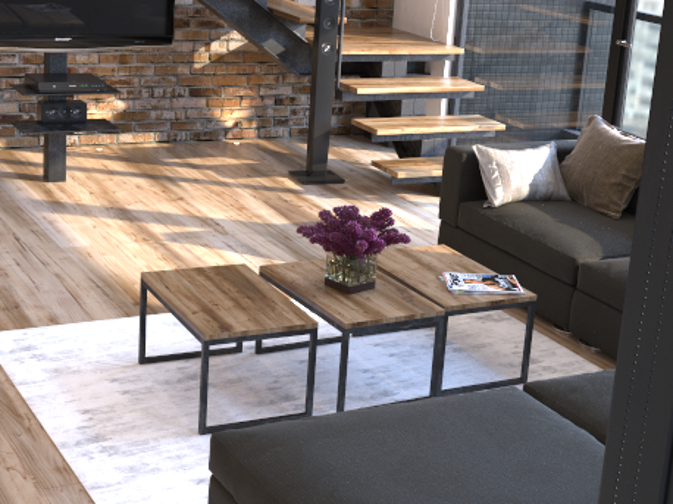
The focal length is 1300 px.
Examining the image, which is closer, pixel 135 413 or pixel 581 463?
pixel 581 463

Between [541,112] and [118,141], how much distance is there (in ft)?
8.62

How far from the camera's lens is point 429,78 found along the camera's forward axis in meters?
8.02

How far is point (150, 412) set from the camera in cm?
442

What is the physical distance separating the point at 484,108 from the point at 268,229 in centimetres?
207

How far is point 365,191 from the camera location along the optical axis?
7459 millimetres

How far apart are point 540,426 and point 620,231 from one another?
2.18 m

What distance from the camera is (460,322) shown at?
5.45m

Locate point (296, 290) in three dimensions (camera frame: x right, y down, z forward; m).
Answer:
(-0.14, 0.13, 4.64)

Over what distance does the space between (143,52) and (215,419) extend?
13.6 feet

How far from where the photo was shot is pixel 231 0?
25.4 feet

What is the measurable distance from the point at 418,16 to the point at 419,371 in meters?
4.12

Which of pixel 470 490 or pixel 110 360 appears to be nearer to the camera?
pixel 470 490

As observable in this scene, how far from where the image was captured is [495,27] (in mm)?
7846

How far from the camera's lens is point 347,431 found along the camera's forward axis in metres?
3.49

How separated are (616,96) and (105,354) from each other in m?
3.33

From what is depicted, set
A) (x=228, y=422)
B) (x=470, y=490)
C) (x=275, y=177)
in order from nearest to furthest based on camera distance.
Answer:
(x=470, y=490) → (x=228, y=422) → (x=275, y=177)

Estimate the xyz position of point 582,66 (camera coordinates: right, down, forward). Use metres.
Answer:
(1.36, -1.03, 7.14)

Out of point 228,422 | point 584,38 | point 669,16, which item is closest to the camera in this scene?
point 669,16

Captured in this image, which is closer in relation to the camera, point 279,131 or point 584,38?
point 584,38

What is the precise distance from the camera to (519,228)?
5.63 metres

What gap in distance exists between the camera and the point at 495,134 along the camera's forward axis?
26.0 feet

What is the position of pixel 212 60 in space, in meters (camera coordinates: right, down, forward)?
(-0.78, -1.21, 8.29)
